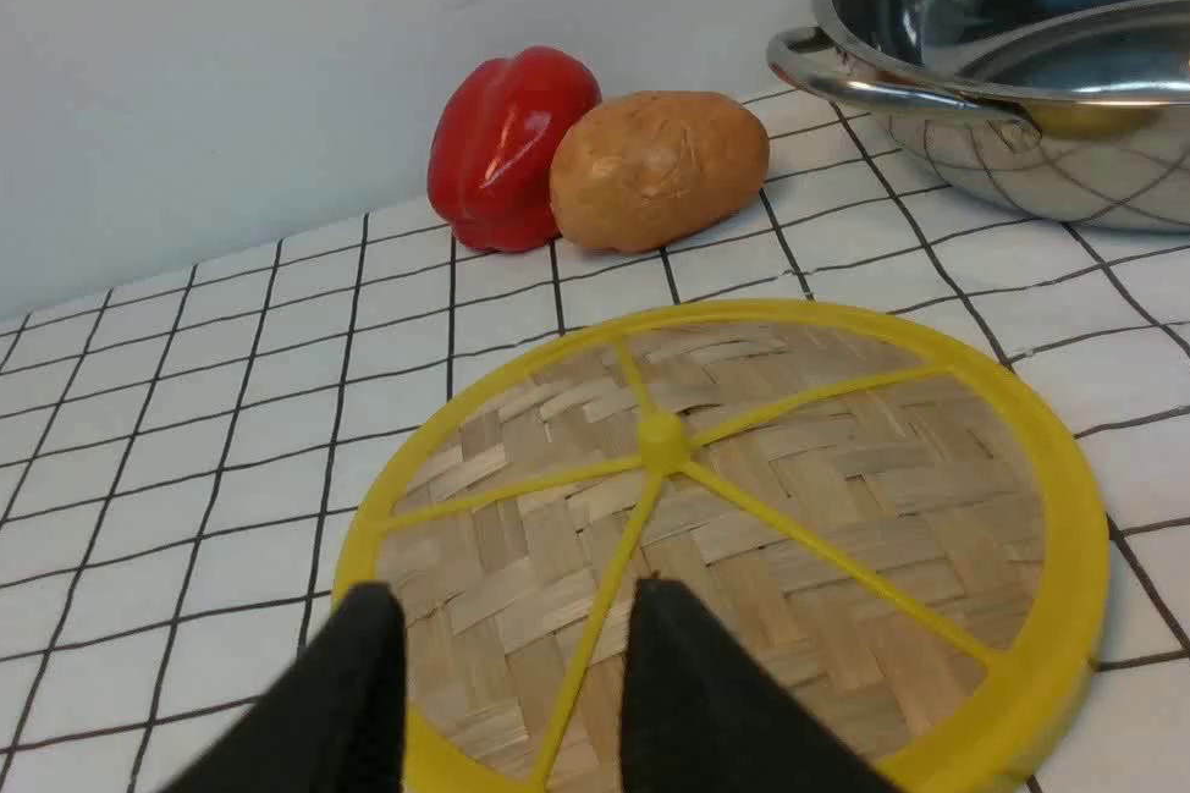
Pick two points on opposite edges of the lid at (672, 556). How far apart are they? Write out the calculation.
Actual span ~ 21.7 cm
Edge pixels: (339, 556), (1108, 556)
Span in the image = 1108 - 339 = 769 px
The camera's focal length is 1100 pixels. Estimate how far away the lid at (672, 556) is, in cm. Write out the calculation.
Depth = focal length * actual span / span in the image = 1100 * 21.7 / 769 = 31.0 cm
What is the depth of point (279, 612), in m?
0.36
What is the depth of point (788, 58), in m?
0.40
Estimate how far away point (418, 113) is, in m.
0.55
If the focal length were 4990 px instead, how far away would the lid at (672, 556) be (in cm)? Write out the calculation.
Depth = focal length * actual span / span in the image = 4990 * 21.7 / 769 = 140.8 cm
